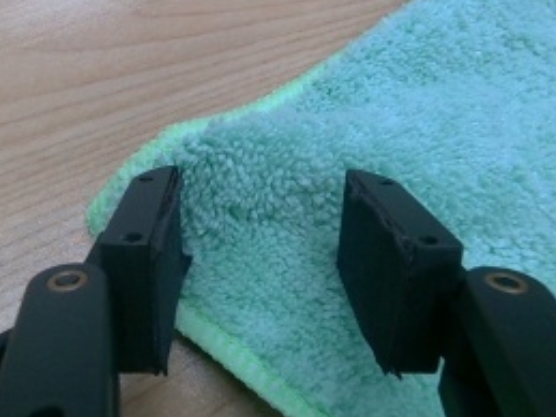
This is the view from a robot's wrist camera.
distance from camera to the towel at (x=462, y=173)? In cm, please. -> Around 11.8 cm.
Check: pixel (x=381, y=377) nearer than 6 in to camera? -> yes
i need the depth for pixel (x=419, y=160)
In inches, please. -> Roughly 4.6 in.
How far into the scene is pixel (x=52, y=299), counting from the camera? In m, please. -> The camera is 0.063 m from pixel (x=52, y=299).
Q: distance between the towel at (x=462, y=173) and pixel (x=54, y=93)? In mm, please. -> I'd say 106 mm.
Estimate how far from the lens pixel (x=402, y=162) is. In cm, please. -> I'd say 11.4 cm.
